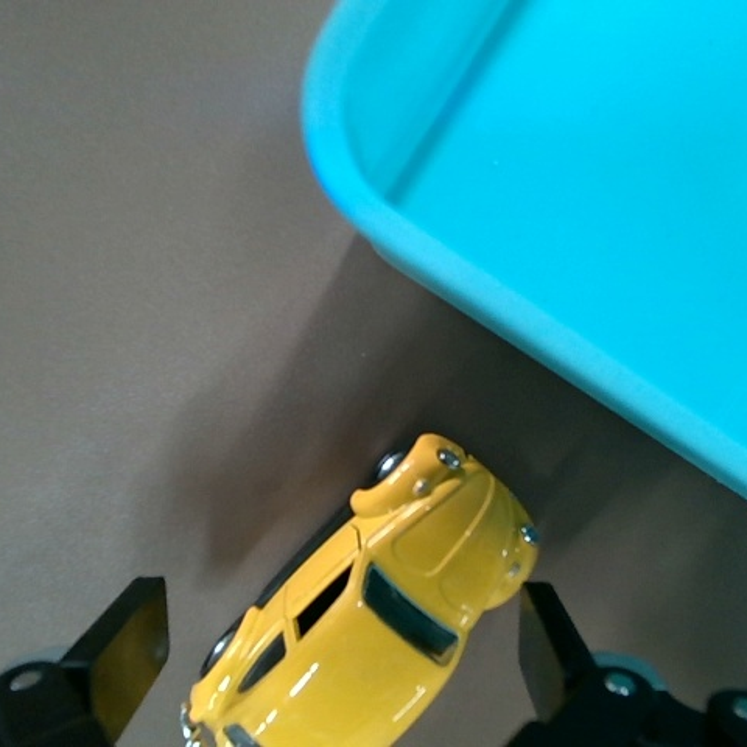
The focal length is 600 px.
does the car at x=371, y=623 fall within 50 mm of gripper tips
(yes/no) yes
